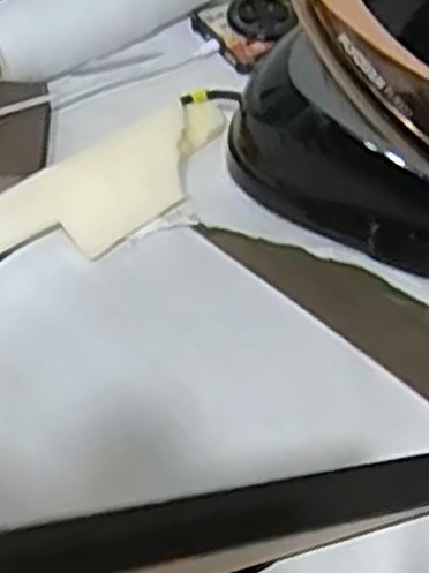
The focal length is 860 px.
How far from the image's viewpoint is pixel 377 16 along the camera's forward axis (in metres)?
0.58

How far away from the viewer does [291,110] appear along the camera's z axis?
0.62m

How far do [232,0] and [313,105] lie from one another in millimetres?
204

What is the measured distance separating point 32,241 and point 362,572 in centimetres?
30.7

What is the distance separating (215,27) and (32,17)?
0.493 ft

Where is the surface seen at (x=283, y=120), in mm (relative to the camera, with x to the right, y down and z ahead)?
(49, -113, 622)

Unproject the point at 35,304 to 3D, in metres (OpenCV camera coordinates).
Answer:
(-0.121, 0.014, 0.599)

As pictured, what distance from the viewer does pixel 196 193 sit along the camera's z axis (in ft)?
2.10

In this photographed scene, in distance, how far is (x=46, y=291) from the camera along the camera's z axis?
1.977ft

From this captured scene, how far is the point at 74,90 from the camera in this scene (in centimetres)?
71.8

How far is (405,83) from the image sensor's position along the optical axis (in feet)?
1.87

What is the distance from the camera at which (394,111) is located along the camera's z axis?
0.58m

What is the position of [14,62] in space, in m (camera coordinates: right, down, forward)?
(-0.148, -0.164, 0.694)

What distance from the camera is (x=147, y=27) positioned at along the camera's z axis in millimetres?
750

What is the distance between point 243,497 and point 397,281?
440 millimetres

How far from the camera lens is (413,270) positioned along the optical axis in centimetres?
60.1
